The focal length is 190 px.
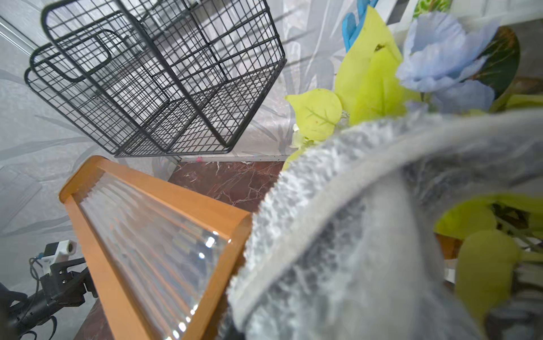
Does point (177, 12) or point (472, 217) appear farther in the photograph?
point (177, 12)

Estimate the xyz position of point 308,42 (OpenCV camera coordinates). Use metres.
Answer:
(0.070, -0.194, 0.307)

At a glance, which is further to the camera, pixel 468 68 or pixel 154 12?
pixel 154 12

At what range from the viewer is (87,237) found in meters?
0.236

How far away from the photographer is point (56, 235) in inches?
25.07

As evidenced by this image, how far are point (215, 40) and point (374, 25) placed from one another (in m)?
0.258

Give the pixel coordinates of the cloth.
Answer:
(367, 235)

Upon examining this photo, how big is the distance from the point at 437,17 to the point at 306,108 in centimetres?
10.1

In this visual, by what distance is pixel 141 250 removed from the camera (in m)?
0.171

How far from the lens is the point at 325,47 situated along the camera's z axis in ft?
1.003

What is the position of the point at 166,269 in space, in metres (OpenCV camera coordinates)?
(-0.073, 0.067, 0.141)

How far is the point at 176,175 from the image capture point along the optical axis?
834 millimetres

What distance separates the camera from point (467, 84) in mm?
125

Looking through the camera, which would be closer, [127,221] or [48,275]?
[127,221]

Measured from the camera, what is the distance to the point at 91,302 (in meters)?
0.672

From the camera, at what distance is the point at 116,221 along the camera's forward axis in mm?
229

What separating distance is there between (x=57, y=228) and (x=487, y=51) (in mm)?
1004

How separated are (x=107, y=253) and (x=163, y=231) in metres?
0.087
